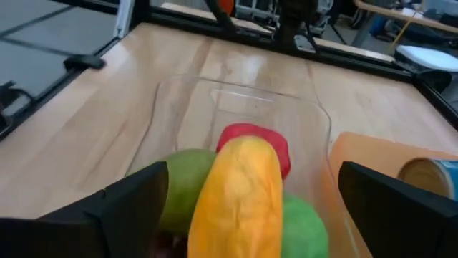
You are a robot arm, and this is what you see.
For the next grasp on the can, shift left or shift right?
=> right
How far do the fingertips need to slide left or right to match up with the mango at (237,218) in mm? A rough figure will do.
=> left 7
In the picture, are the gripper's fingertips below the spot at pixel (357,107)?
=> yes
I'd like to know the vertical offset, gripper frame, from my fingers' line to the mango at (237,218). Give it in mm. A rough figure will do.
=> down 26
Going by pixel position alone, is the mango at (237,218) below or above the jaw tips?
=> below
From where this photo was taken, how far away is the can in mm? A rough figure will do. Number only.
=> 260
